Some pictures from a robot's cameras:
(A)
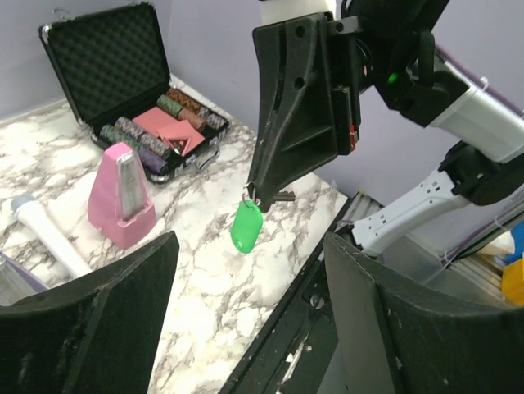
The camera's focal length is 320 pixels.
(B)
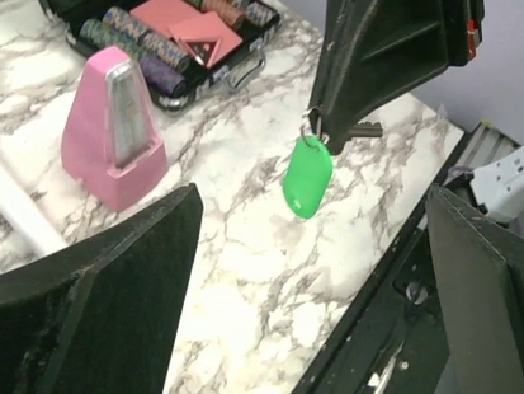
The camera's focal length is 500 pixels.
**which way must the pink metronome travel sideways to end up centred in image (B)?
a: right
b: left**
a

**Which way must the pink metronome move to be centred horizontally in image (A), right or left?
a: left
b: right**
b

